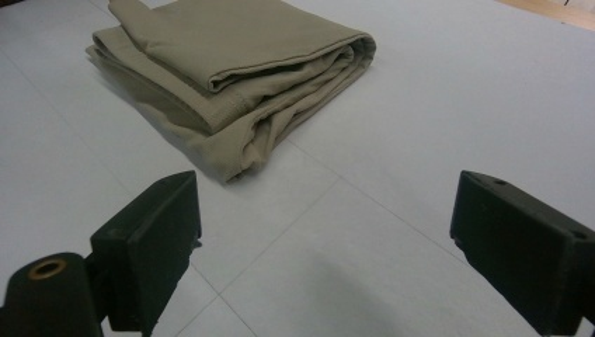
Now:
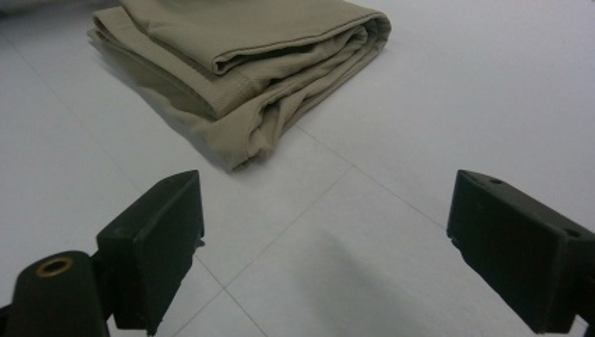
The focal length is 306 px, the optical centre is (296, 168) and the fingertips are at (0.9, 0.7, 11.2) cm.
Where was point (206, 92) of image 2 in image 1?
[201, 108]
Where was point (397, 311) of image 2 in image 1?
[382, 313]
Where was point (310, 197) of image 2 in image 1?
[300, 207]
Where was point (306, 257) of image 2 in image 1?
[297, 264]
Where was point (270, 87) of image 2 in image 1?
[262, 104]
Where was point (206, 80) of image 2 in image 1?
[202, 97]
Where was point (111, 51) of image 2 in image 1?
[110, 68]
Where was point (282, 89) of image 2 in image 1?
[274, 105]
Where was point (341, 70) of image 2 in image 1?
[330, 87]
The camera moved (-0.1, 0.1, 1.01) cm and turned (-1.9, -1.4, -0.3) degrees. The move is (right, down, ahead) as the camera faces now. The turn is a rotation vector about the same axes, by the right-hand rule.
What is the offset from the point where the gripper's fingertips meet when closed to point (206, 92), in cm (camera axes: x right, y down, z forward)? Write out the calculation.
Same point in image 1: (201, 108)
Lens distortion: small
With the camera's turn undone = (201, 108) rotated by (1.9, 1.4, 0.3) degrees = (209, 97)
Shift in y = 97 - 92 = 5 px, too small to triangulate
Depth by eye: about 16.3 cm
Right of the camera = (x - centre x) * depth / focal length = (206 - 296) * 16.3 / 306 = -4.8 cm
Down from the camera = (y - centre y) * depth / focal length = (92 - 168) * 16.3 / 306 = -4.0 cm
From the fingertips = (right, down, depth) - fingertips = (-4.8, -4.0, 16.3) - (0.9, 0.7, 11.2) = (-5.7, -4.7, 5.1) cm
Would closing now pinch that exact spot? no
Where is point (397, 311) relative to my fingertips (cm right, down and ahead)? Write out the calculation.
Same point in image 1: (382, 313)
Lens distortion: small
With the camera's turn undone = (382, 313) rotated by (1.9, 1.4, 0.3) degrees = (388, 302)
Shift in x = 388 - 397 = -9 px, too small to triangulate
Depth by eye: about 13.1 cm
Right of the camera = (x - centre x) * depth / focal length = (397 - 296) * 13.1 / 306 = 4.3 cm
Down from the camera = (y - centre y) * depth / focal length = (311 - 168) * 13.1 / 306 = 6.1 cm
From the fingertips = (right, down, depth) - fingertips = (4.3, 6.1, 13.1) - (0.9, 0.7, 11.2) = (3.4, 5.4, 1.9) cm
Would closing now pinch that exact spot? no
